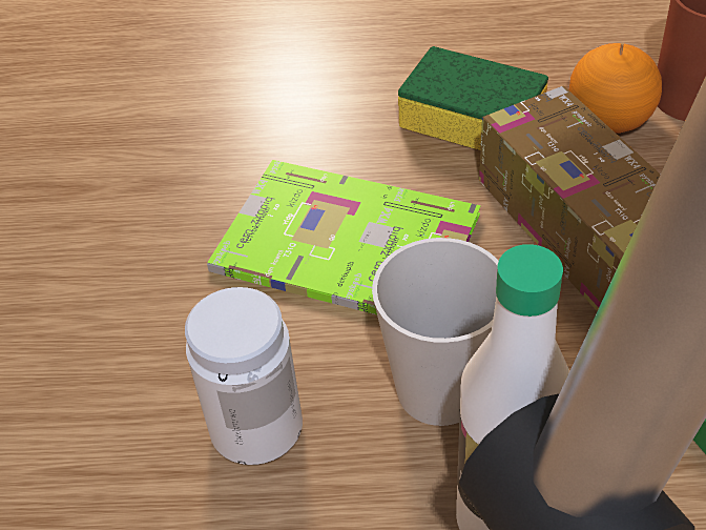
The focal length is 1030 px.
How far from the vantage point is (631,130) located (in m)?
0.883

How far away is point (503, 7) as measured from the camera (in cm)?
101.7

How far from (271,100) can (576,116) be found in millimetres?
289

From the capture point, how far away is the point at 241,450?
66.1 centimetres

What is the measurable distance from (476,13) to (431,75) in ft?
0.537

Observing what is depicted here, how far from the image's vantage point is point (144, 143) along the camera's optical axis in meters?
0.907

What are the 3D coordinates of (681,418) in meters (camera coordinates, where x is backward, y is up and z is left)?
(-0.388, -0.058, -0.124)

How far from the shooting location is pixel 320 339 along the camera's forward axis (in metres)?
0.748

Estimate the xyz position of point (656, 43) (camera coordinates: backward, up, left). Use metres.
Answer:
(-0.964, 0.208, -0.285)

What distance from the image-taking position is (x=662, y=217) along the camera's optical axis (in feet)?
1.153

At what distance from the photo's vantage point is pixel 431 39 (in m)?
0.988

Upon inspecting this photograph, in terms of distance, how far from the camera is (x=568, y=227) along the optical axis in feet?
2.430

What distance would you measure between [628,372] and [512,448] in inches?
3.56

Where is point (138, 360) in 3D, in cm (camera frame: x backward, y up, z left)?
(-74.4, -6.9, 15.6)

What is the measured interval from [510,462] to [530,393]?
6.5 centimetres

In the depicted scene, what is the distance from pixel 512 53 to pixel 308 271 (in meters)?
0.332

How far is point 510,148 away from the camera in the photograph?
778 mm
